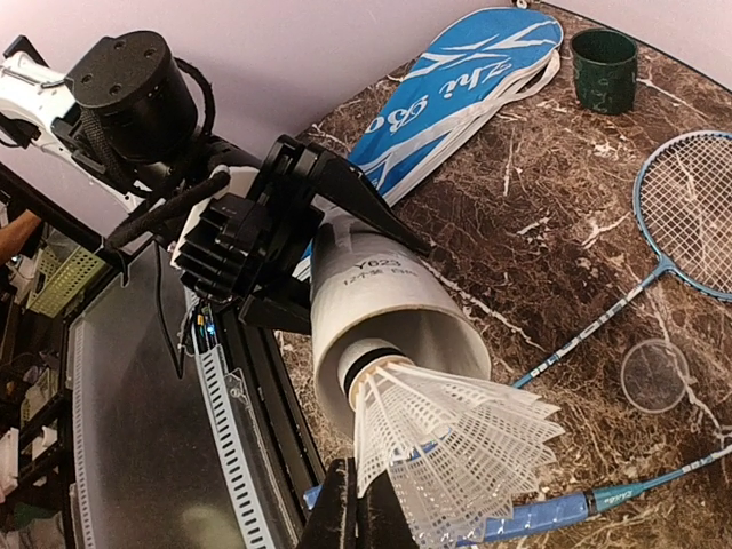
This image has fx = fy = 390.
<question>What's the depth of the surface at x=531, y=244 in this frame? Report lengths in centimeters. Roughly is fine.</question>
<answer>38 cm</answer>
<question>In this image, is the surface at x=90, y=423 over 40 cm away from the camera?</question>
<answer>Yes</answer>
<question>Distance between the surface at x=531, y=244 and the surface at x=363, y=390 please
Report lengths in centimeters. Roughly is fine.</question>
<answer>33 cm</answer>
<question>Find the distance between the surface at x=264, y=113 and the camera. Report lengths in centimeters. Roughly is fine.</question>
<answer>64 cm</answer>
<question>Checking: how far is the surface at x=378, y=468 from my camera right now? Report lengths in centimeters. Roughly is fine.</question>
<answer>8 cm</answer>
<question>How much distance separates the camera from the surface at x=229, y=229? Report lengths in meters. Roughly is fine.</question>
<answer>0.13 m</answer>
